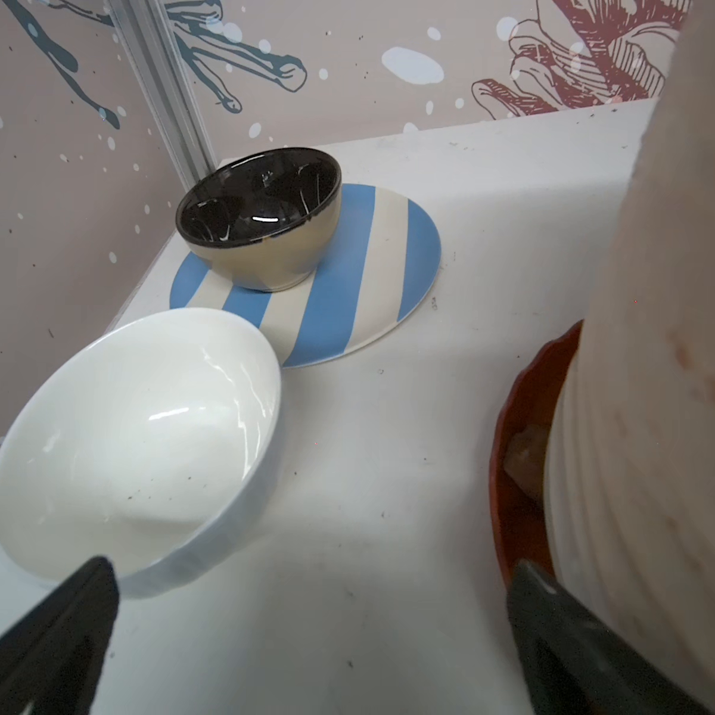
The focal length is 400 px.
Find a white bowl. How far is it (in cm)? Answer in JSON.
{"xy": [126, 475], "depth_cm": 19.7}
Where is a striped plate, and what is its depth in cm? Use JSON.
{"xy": [372, 281], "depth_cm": 27.5}
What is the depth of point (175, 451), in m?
0.210
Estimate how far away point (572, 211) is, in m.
0.286
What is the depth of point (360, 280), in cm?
27.8
